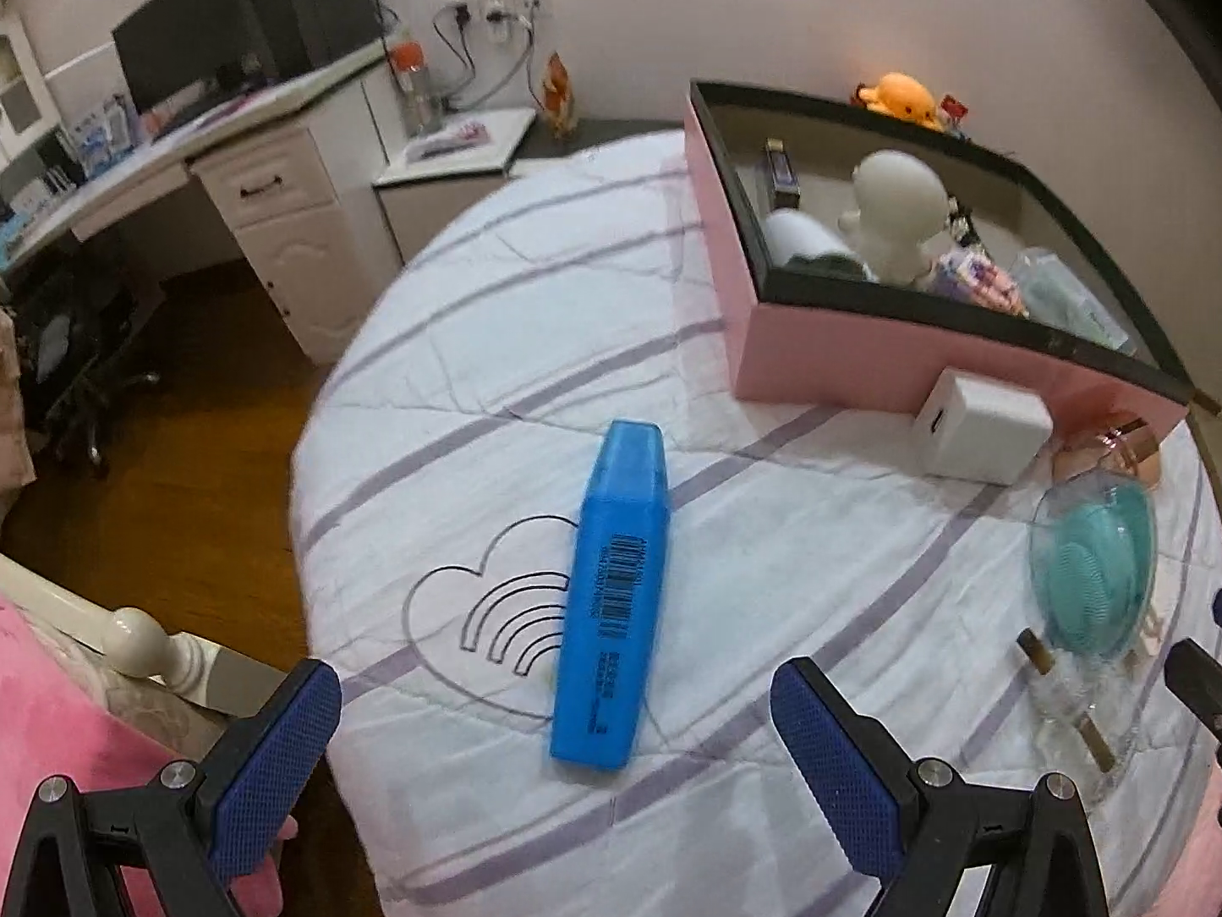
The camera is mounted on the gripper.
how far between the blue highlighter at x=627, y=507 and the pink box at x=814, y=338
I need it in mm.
They're about 87mm apart.

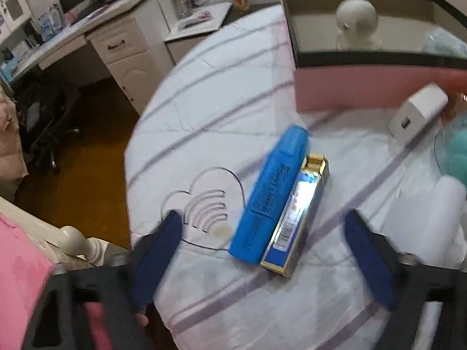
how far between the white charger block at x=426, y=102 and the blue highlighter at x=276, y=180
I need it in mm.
They're about 128mm apart.

